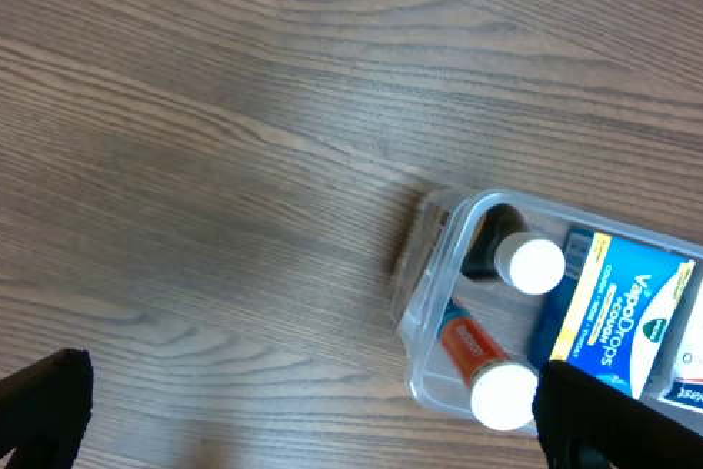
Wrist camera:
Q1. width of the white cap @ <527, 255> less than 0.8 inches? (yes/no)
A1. No

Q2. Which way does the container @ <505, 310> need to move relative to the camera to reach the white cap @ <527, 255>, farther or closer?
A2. Closer

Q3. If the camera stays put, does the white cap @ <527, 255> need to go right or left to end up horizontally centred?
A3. Left

